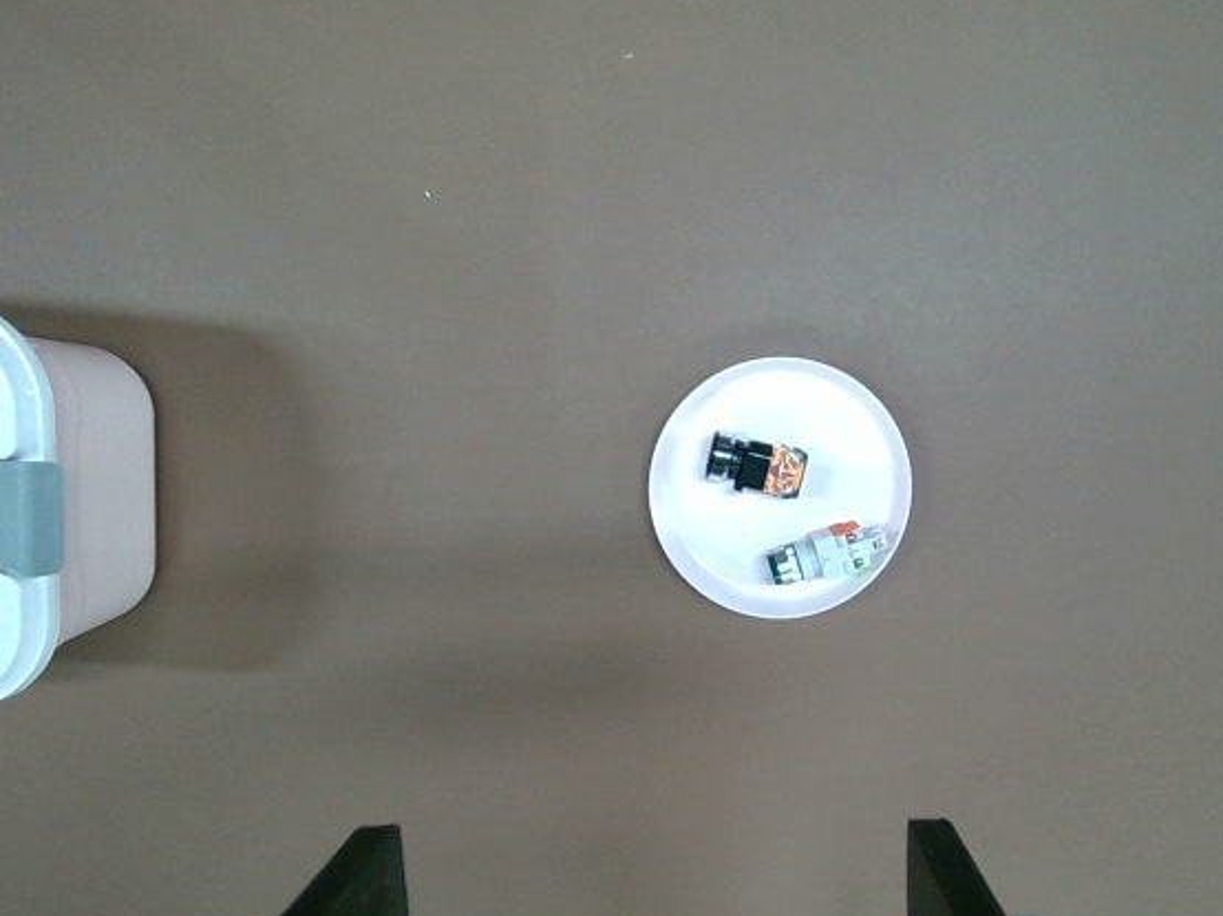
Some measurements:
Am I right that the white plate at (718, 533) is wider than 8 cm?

yes

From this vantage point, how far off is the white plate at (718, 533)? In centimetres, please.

approximately 61.7 cm

